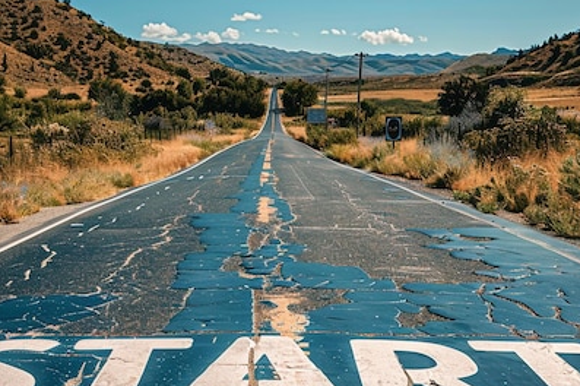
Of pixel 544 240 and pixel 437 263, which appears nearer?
pixel 437 263

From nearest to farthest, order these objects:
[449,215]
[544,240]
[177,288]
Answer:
[177,288] < [544,240] < [449,215]

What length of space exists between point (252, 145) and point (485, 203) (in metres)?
44.3

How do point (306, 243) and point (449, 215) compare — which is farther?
point (449, 215)

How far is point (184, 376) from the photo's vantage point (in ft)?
17.5

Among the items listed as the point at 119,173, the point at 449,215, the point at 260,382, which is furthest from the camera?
the point at 119,173

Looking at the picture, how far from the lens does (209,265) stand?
9592 mm

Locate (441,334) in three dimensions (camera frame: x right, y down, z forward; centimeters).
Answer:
(120, 111, 657)

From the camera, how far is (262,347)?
6035mm

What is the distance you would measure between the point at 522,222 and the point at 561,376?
32.0 feet

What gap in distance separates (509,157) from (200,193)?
32.0ft

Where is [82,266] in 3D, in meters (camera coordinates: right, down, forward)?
(-2.42, 0.86, 9.52)

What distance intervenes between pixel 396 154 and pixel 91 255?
2363cm

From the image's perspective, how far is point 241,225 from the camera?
43.2 ft

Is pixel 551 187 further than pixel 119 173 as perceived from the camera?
No

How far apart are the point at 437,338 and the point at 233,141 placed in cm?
6461

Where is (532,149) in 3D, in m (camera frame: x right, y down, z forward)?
(6.97, -1.24, 24.04)

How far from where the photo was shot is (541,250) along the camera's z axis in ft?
36.9

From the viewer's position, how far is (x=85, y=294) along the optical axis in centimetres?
794

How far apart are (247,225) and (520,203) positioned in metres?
6.49

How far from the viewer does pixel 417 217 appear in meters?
14.8

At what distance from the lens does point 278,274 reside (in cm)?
906

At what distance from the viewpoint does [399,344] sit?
6230 mm
